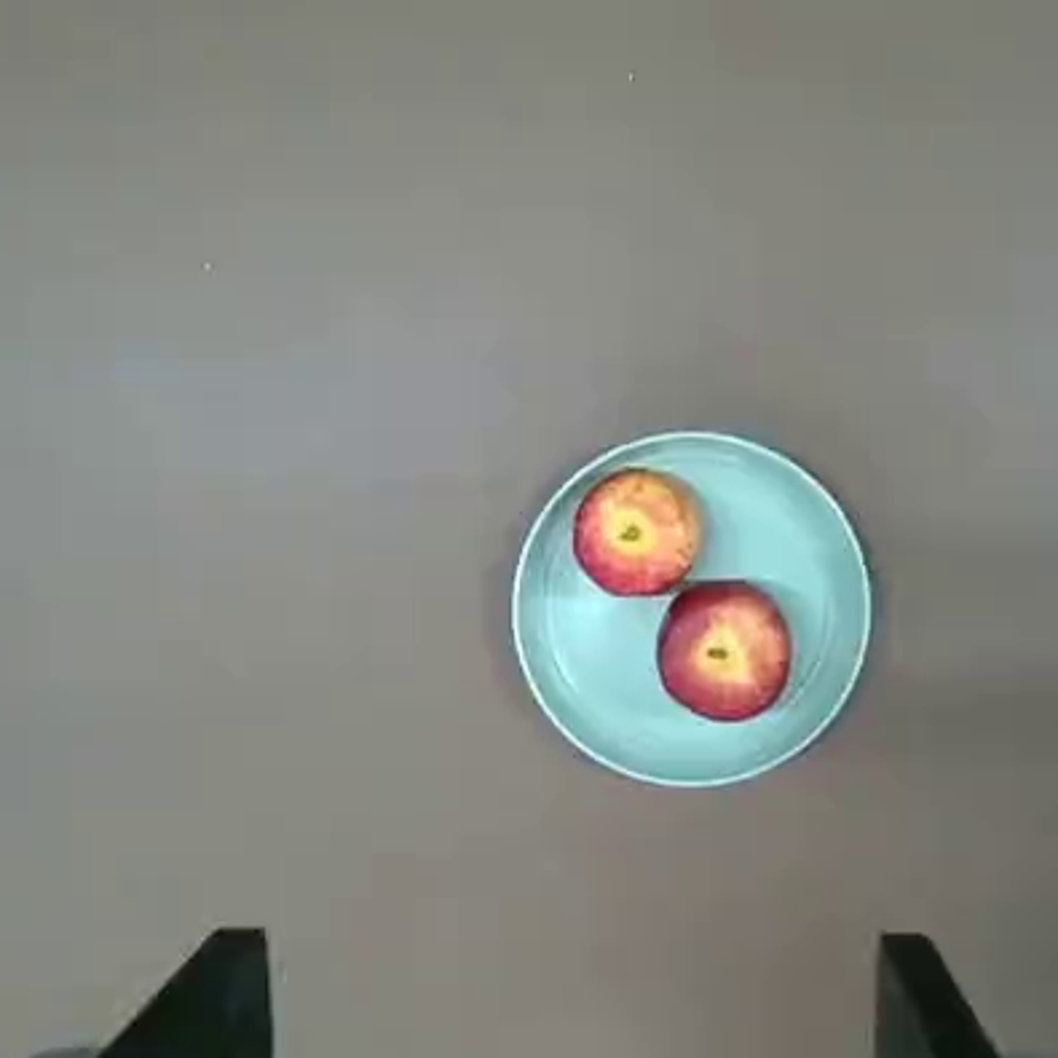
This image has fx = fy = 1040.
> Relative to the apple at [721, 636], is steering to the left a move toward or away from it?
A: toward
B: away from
B
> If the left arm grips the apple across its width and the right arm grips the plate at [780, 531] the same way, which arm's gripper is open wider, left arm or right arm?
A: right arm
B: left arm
A
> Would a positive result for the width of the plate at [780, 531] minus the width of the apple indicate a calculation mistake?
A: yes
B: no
B
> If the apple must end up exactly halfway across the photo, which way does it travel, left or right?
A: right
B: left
B
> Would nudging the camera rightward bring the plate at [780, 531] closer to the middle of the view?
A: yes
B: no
A
